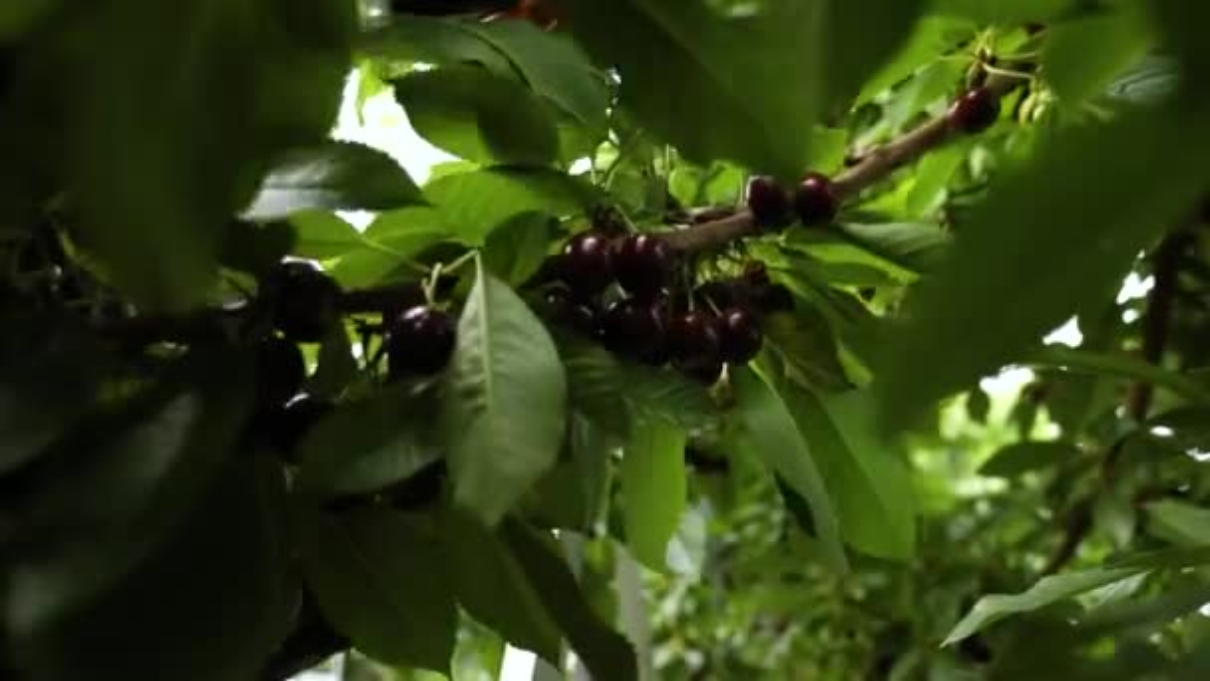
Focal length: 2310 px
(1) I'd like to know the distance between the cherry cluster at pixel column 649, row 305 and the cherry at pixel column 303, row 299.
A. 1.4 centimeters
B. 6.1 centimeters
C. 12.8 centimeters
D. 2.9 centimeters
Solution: C. 12.8 centimeters
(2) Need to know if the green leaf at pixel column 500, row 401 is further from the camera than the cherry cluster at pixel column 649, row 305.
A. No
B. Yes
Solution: A. No
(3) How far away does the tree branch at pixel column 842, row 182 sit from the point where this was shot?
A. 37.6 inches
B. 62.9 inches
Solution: A. 37.6 inches
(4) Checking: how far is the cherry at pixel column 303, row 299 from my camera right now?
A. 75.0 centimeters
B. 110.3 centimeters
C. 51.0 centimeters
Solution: A. 75.0 centimeters
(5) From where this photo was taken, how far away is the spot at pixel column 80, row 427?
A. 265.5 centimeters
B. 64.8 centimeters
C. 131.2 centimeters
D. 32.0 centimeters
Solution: B. 64.8 centimeters
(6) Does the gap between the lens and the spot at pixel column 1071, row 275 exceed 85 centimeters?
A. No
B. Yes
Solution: A. No
